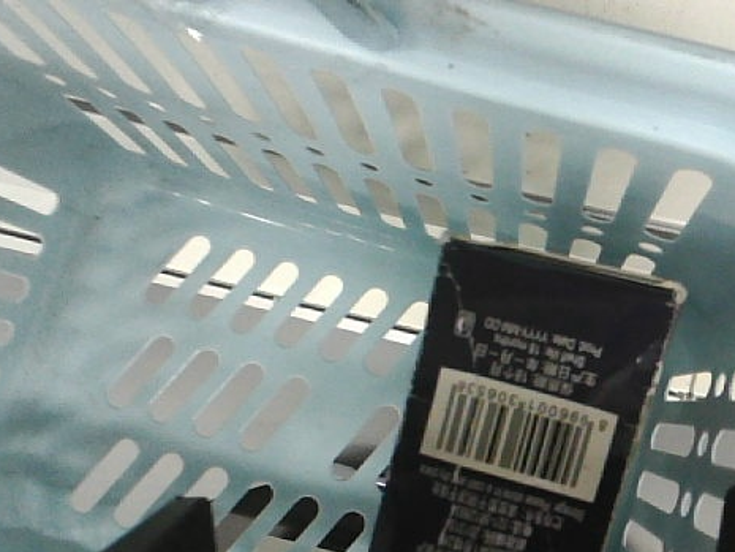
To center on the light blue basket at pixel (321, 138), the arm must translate left.
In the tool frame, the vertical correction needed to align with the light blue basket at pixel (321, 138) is 50 mm up.
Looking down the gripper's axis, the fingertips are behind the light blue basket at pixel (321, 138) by 114 mm.
